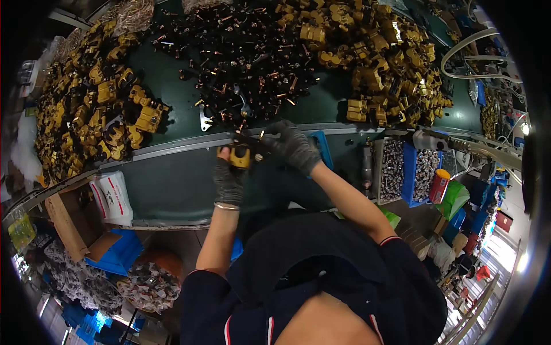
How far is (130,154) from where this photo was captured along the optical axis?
0.47 metres

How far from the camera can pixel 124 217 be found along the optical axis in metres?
0.53

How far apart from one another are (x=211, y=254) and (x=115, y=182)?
51.1cm

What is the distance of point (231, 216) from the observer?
0.37 meters

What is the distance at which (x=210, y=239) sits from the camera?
1.173 feet

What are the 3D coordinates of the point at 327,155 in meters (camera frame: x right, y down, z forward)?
(0.186, -0.061, 0.522)

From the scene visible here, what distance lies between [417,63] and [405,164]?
0.36 m

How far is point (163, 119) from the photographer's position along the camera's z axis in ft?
1.56

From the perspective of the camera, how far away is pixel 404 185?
0.51 metres

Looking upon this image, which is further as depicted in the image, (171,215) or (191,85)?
(171,215)

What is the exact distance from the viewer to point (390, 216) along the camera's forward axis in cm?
75.3

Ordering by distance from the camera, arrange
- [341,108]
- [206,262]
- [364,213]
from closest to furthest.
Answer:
1. [364,213]
2. [206,262]
3. [341,108]

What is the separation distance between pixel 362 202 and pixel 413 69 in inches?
19.08

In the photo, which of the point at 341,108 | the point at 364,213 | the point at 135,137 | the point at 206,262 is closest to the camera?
the point at 364,213

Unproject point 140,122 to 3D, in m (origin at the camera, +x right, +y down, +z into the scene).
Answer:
(-0.374, -0.154, 0.398)

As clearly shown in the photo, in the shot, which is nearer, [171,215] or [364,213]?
[364,213]

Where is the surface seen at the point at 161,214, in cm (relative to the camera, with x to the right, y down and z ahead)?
(-40.1, 15.0, 56.3)

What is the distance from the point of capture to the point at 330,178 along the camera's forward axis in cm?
35.9

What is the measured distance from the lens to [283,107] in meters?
0.50

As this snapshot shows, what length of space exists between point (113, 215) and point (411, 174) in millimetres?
1149

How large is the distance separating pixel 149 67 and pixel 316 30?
1.749ft

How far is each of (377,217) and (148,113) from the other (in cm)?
65.1
